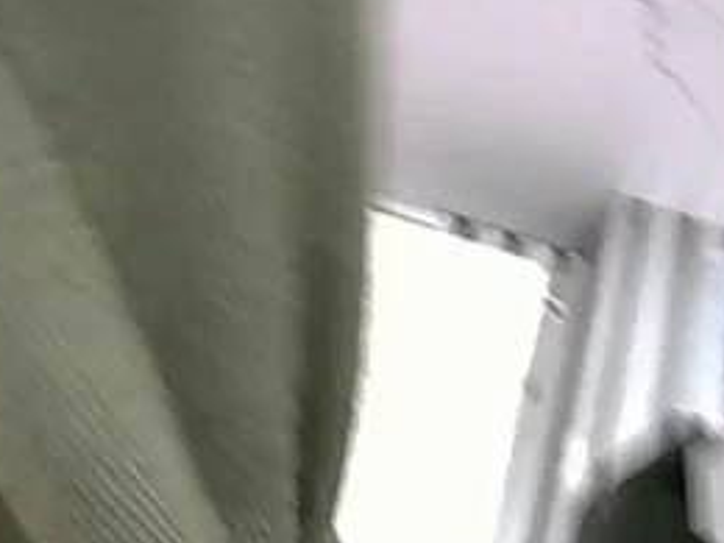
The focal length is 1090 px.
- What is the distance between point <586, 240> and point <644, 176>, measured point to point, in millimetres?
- They're about 49 millimetres apart.
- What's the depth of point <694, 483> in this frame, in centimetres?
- Maybe 34.0 centimetres.
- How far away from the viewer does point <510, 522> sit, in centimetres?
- It's about 50.9 centimetres away.
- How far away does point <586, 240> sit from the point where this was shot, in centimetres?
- About 66.3 centimetres from the camera.
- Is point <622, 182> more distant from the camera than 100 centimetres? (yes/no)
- No.
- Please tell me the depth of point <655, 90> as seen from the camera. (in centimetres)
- That's 61.1 centimetres.
